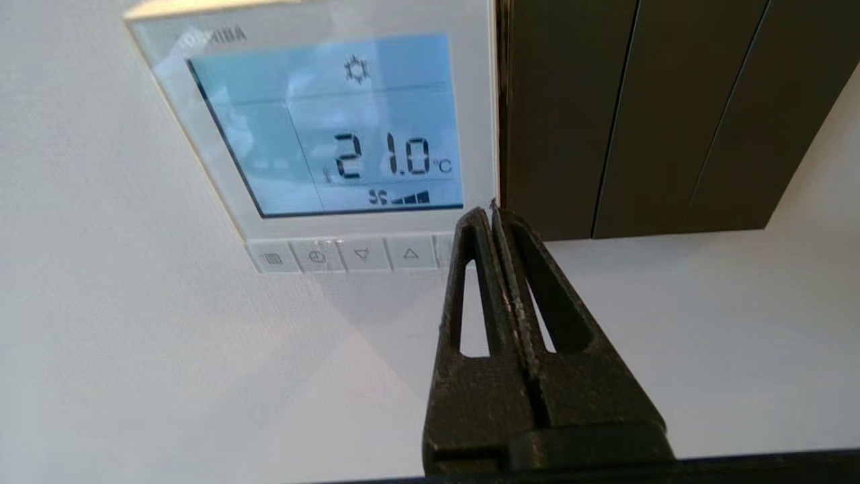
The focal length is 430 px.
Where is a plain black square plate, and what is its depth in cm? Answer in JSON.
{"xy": [570, 114], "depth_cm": 11.3}
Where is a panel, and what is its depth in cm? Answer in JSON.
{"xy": [322, 134], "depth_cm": 11.7}
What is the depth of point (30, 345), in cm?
21.3
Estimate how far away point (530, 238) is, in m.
0.114
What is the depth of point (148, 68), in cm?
10.7
